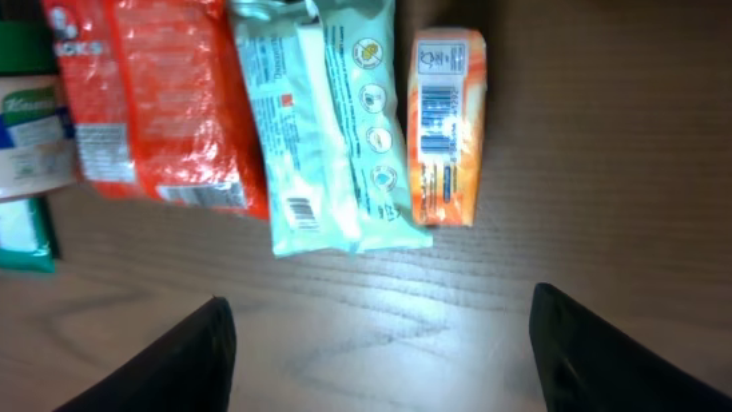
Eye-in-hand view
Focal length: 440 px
A guess about which side of the wipes packet at (314,43) the black printed barcode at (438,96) is on turned out correct. Which side was guessed, right or left?
[1] left
[2] right
=> [2] right
Tap the wipes packet at (314,43) on its right side, camera view. Does the wipes packet at (314,43) end up closer or farther, relative to the black printed barcode?
[1] closer
[2] farther
=> [2] farther
